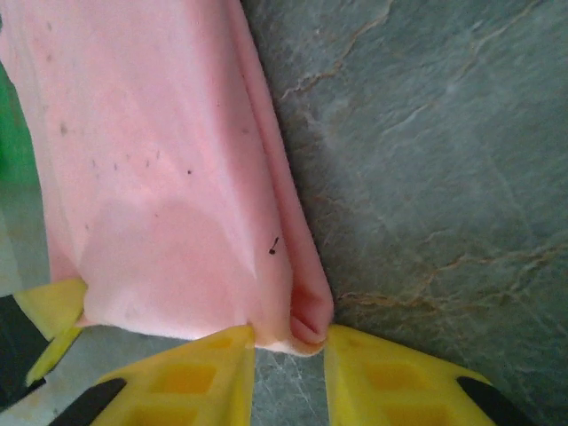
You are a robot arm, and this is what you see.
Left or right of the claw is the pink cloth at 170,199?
left
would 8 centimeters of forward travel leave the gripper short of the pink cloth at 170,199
no
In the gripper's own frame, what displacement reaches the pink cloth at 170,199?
4.1 centimeters to the left / 2.4 centimeters up / 4.0 centimeters forward
